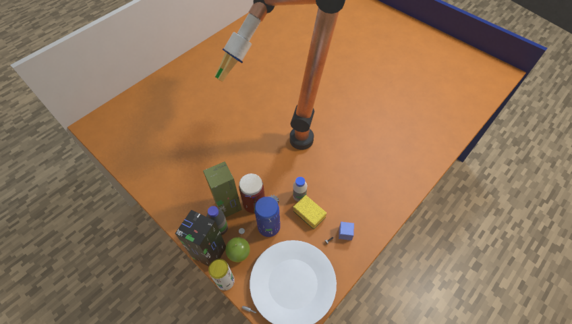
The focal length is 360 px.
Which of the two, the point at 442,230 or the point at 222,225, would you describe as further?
the point at 442,230

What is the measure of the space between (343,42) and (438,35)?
1.443 feet

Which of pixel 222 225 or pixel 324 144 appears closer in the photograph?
pixel 222 225

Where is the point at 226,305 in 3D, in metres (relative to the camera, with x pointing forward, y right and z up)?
(1.693, -0.279, -0.671)

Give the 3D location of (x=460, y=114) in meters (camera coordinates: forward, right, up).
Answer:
(1.407, 0.678, 0.185)

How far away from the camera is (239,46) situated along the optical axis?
1.13 m

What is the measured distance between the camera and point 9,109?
236.4 cm

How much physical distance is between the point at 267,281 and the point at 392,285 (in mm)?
910

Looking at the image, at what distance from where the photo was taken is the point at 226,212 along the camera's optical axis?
3.790 ft

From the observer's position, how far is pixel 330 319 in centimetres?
165.5

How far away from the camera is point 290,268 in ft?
3.56

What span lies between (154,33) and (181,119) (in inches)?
14.55

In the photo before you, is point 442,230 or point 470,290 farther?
point 442,230

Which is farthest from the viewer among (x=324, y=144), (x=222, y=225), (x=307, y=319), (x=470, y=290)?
(x=470, y=290)

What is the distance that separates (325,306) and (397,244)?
95.1 cm

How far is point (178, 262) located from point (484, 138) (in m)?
1.90

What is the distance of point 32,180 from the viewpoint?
2071mm

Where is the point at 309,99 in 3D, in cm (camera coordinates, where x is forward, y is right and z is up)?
(111.7, 7.2, 19.3)

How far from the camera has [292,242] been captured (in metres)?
1.11

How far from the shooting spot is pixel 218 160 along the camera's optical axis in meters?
1.30

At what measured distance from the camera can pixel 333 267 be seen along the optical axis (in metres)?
1.09

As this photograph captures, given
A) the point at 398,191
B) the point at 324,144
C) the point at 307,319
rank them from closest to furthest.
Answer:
the point at 307,319
the point at 398,191
the point at 324,144

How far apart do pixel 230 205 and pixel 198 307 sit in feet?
2.66
